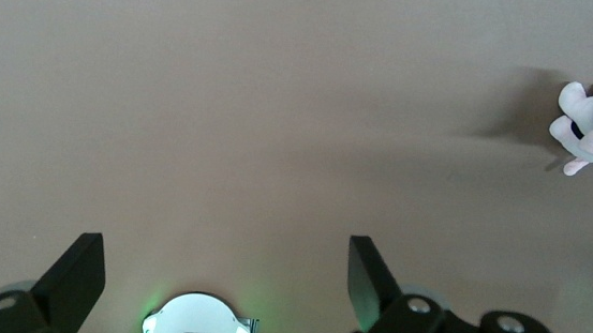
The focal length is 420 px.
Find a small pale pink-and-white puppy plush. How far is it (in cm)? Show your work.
Position in the image: (577, 106)
Endpoints: (571, 82), (571, 175)
Apparent size = 175 - 82 = 93 px
Actual size ≈ 14.2 cm
Distance from the camera = focal length · actual size / apparent size = 420 · 14.2 / 93 = 64.1 cm
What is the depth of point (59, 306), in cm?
11.9
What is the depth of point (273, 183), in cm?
66.2
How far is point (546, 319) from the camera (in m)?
0.71
